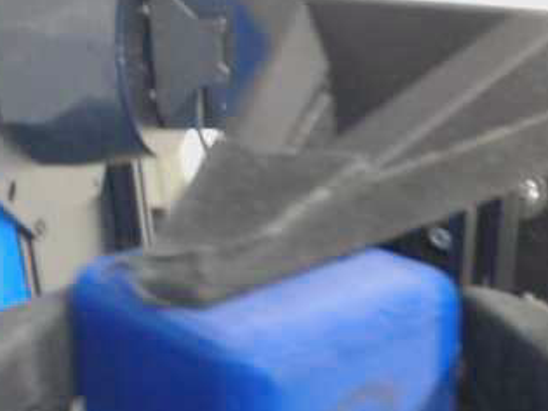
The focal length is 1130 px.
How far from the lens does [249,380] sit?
5.11 inches

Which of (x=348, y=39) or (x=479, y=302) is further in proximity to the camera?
(x=348, y=39)

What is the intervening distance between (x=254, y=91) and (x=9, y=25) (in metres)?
0.434

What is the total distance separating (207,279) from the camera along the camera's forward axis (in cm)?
14.0

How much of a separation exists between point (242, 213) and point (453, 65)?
49mm

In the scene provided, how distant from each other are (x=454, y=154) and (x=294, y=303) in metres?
0.041

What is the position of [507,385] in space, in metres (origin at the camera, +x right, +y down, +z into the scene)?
(0.029, 0.022, 0.139)

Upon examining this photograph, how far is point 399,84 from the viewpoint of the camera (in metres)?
0.194

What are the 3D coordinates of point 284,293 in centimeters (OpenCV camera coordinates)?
(0.1, 1.1, 14.4)

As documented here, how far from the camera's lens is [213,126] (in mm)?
621

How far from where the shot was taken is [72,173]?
2.239 ft

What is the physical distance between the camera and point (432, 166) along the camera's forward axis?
6.48 inches

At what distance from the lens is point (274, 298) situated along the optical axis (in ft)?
0.467

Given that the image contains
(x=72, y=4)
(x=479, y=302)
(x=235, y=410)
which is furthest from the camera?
(x=72, y=4)

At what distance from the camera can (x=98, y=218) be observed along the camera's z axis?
77.4 centimetres

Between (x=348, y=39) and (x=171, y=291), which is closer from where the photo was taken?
(x=171, y=291)

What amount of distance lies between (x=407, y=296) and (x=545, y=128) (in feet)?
0.170

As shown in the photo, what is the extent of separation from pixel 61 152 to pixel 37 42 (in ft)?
0.221

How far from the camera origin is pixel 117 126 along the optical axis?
60.5 cm

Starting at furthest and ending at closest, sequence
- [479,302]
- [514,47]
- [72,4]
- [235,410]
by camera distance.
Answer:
[72,4] → [514,47] → [479,302] → [235,410]

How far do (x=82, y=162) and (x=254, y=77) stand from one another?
0.465m

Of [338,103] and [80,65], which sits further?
[80,65]

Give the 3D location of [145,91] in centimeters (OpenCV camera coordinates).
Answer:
(-6.9, -6.1, 61.1)
